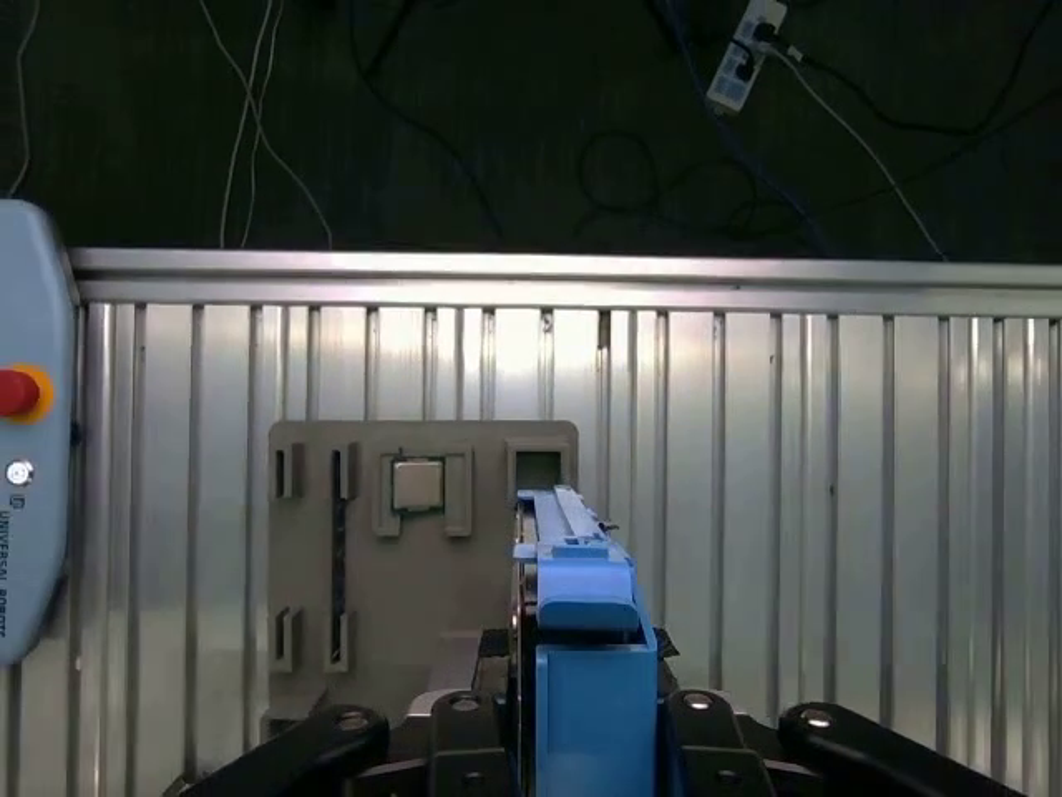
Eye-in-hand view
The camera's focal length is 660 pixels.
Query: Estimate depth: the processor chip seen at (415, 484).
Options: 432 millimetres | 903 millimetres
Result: 432 millimetres
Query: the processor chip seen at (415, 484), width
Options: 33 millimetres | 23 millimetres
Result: 33 millimetres
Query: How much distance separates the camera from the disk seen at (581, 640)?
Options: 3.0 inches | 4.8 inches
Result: 4.8 inches
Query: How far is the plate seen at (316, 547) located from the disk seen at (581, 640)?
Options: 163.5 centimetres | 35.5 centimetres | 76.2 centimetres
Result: 35.5 centimetres
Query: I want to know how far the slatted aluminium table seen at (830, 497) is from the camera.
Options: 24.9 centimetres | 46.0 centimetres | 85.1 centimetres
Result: 46.0 centimetres
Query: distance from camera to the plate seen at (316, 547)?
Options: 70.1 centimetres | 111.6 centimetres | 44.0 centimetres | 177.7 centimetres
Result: 44.0 centimetres
